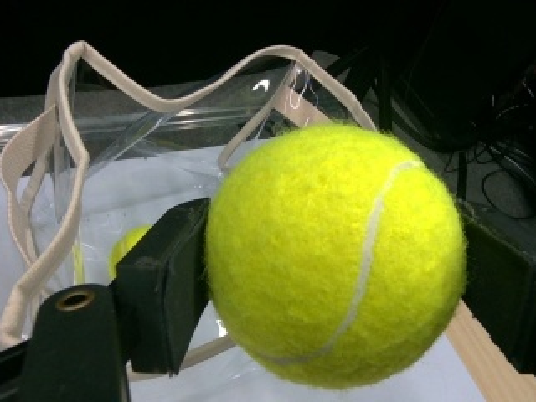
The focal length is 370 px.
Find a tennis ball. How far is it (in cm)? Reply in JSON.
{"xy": [335, 237], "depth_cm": 6.9}
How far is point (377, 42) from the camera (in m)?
1.345
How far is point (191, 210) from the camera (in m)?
0.092
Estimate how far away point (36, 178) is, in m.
0.294
